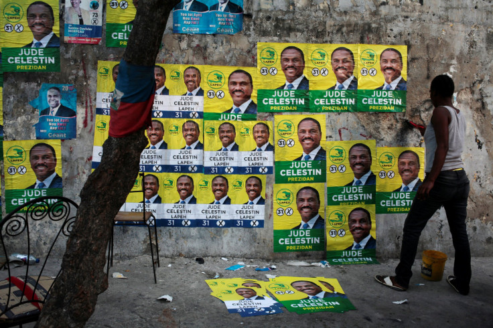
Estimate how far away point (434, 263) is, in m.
4.398
